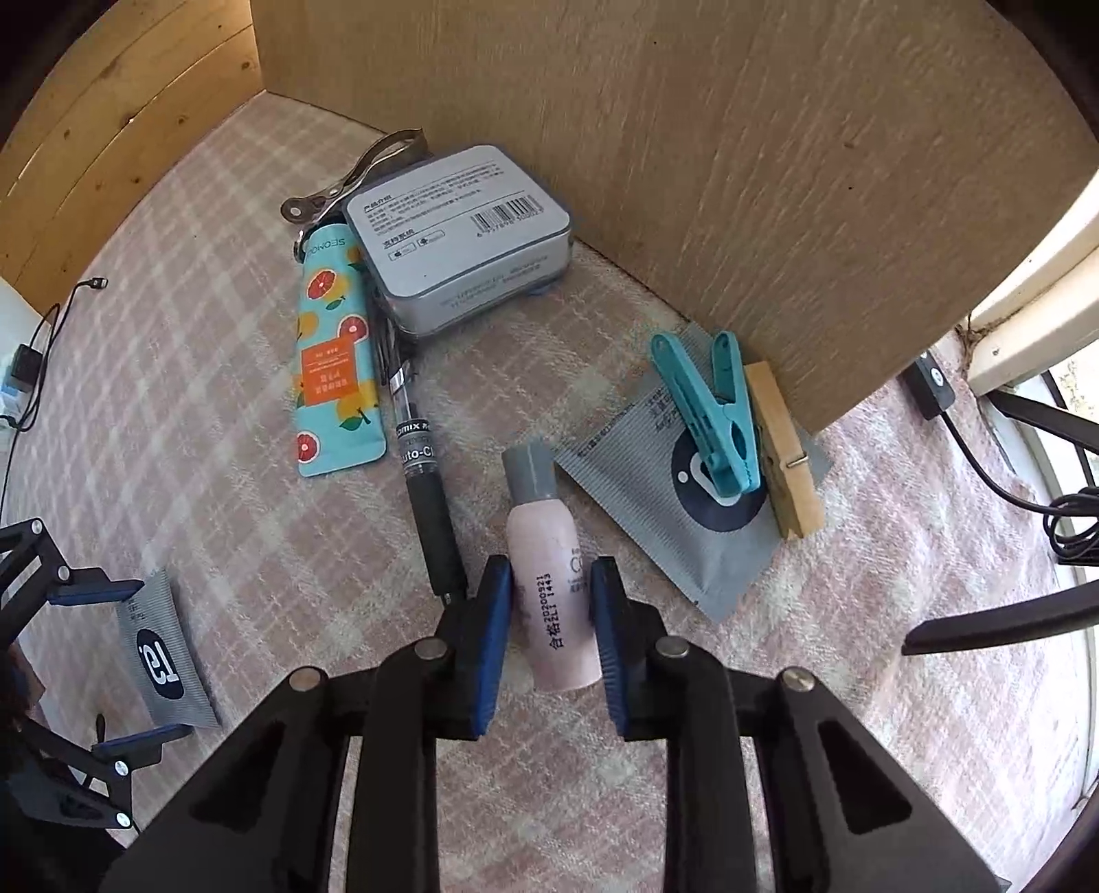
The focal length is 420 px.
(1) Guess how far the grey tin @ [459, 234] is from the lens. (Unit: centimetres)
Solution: around 11.8 centimetres
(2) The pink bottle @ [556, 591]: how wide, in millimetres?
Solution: around 19 millimetres
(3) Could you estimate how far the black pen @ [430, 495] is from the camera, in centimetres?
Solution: around 12.5 centimetres
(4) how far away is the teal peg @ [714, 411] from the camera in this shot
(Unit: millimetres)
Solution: around 119 millimetres
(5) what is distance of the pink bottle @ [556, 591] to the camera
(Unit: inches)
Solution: around 4.4 inches
